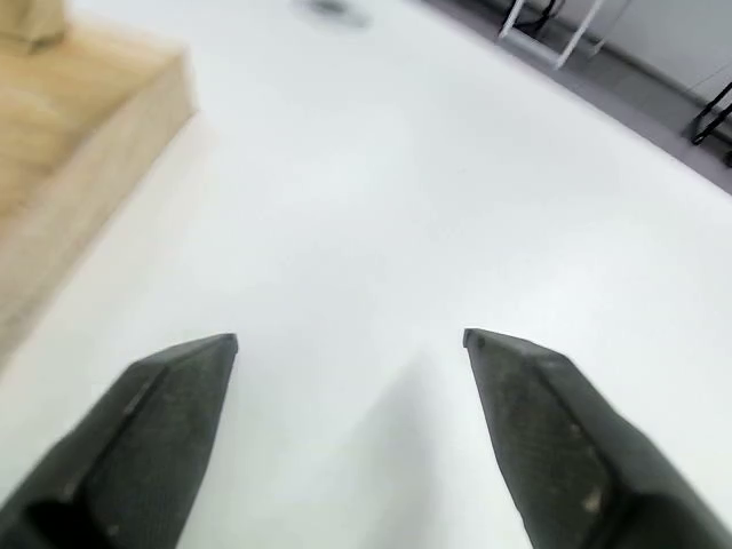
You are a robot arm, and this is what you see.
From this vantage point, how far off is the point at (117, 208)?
Looks like 130 mm.
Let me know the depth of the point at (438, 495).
Its depth is about 100 mm.
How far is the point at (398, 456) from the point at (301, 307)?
I'd say 60 mm.
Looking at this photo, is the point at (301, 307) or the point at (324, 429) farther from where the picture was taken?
The point at (301, 307) is further.
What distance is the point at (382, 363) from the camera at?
Approximately 120 mm.
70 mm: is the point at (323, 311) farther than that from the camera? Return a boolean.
true
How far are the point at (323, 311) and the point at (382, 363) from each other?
Estimated: 28 mm.
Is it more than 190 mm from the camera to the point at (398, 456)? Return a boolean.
false
